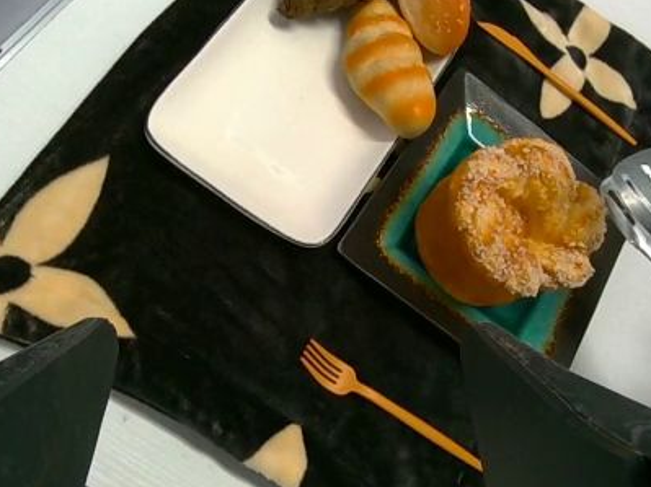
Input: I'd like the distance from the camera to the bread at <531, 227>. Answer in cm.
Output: Roughly 47.2 cm.
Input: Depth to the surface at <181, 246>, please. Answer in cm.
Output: The camera is 43.5 cm from the surface at <181, 246>.
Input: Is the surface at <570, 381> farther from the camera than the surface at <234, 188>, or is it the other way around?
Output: It's the surface at <234, 188>.
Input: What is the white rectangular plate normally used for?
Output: Serving or holding food
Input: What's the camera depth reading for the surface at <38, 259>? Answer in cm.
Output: Approximately 40.7 cm.
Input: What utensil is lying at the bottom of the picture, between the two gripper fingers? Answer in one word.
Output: Fork
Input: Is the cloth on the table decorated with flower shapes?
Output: Yes, the dark cloth has cream-coloured flower shapes on it.
